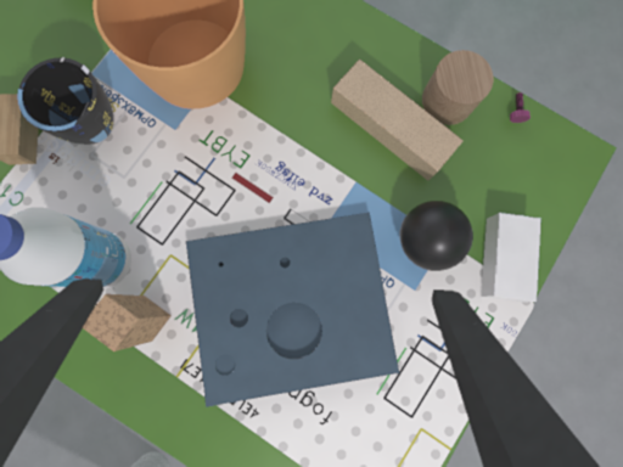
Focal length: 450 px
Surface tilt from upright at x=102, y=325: 90°
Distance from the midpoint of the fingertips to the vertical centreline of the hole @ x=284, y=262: 3.6 cm
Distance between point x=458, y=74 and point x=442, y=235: 16.1 cm
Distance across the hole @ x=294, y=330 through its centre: 5.3 cm
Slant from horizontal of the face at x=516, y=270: 0°
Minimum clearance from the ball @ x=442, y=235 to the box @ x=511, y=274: 2.7 cm
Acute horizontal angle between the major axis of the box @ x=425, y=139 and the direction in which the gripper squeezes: 38°
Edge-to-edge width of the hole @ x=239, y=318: 1.8 cm
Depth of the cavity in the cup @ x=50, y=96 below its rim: 6.3 cm
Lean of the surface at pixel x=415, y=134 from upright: 90°
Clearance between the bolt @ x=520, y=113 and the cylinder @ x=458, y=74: 3.8 cm
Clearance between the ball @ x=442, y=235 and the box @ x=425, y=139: 3.0 cm
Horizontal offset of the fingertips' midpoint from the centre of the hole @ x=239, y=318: 5.2 cm
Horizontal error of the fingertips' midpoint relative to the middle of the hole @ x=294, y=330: 3.0 cm
